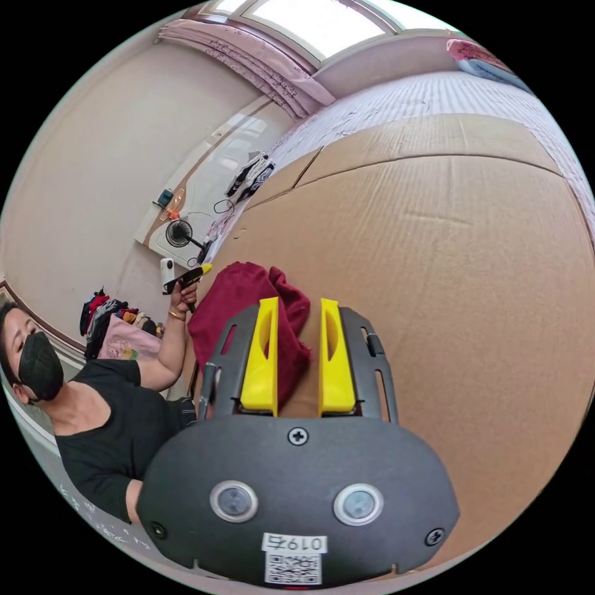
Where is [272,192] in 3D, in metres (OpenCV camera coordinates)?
(-0.143, -0.610, 0.911)

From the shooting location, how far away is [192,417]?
1.943 ft

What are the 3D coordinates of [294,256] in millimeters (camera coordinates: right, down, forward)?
(-9, -111, 459)

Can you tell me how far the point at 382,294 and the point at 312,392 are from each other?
18.6 cm

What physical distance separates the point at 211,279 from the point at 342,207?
885 millimetres

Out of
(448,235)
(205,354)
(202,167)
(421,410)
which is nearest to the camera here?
(421,410)

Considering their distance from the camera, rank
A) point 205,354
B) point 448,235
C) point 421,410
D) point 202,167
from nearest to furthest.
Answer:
point 421,410 < point 448,235 < point 205,354 < point 202,167

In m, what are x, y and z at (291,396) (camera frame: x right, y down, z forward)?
(-0.010, 0.168, 0.269)

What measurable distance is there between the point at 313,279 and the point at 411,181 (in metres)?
0.31

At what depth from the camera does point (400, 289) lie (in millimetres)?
225

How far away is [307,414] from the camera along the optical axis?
0.24 metres

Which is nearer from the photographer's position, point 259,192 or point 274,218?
point 274,218

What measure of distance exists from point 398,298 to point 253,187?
1654 millimetres

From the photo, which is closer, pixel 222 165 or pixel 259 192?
pixel 259 192

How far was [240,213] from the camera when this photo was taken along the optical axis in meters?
1.35

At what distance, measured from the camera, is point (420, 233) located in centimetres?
23.2

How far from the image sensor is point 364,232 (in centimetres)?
32.0

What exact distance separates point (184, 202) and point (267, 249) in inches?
77.91

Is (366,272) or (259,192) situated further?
(259,192)

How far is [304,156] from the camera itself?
858 mm

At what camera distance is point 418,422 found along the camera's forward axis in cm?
13.7

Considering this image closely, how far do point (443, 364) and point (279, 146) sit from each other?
8.858 ft

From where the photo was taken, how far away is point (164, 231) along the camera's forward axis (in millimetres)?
1676
